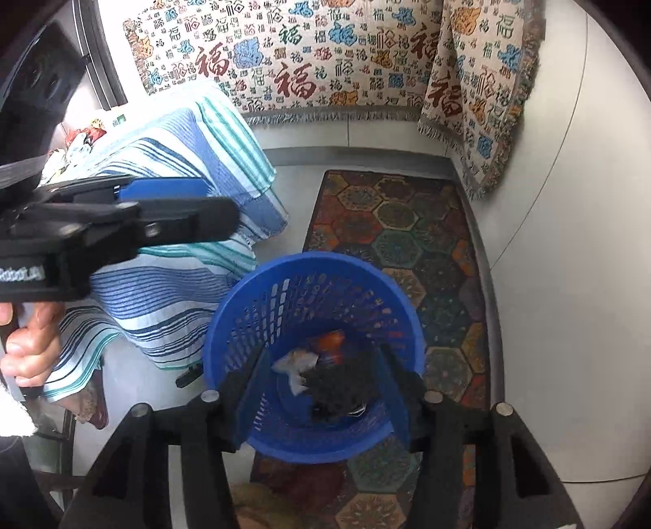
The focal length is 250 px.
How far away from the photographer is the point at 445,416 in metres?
0.061

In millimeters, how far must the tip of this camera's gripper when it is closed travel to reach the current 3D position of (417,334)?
165

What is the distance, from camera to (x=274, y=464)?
1.280 ft

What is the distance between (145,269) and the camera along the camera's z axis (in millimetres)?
219

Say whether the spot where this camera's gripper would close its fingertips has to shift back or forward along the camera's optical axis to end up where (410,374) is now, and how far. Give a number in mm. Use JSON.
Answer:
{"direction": "back", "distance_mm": 42}

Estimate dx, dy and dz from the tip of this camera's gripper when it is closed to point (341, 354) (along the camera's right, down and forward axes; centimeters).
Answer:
(3.9, 10.3, 33.3)

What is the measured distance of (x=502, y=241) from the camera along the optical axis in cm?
40.7

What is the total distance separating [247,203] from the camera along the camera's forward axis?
0.411 metres

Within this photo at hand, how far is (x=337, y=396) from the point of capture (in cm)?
39.7

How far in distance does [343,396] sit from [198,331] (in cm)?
25.8

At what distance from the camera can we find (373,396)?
39.3cm

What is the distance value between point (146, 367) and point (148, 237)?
580 millimetres

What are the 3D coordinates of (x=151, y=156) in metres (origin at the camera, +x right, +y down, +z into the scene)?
(-0.170, -0.124, 0.184)

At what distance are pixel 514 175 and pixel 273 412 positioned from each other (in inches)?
24.51

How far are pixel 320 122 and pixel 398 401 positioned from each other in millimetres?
811

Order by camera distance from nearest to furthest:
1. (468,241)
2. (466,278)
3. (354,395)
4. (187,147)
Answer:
(187,147)
(354,395)
(466,278)
(468,241)

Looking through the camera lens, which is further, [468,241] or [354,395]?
[468,241]

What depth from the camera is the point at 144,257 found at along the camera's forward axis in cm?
21.5

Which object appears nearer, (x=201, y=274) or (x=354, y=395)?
(x=201, y=274)

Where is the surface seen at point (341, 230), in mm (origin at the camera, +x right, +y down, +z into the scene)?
(57, -143, 691)

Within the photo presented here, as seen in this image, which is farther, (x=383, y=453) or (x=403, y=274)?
(x=403, y=274)

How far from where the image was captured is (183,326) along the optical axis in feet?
0.951

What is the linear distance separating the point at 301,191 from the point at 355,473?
0.806 meters

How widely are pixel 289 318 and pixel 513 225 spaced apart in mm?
461

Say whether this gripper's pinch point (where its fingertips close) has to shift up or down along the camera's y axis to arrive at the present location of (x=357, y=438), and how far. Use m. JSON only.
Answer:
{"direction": "down", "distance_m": 0.131}

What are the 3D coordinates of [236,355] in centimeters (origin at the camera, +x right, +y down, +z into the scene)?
(-12.0, 10.6, 33.1)

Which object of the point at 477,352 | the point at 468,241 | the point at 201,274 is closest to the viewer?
the point at 201,274
